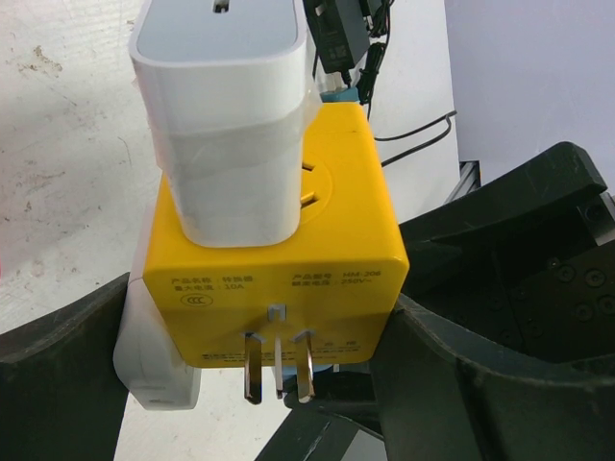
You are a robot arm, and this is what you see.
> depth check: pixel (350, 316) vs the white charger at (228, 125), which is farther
pixel (350, 316)
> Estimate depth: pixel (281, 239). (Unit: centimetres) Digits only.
10
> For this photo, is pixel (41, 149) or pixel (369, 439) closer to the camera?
pixel (41, 149)
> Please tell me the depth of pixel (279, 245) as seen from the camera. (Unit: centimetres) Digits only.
10
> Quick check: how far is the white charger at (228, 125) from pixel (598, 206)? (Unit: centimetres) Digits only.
15
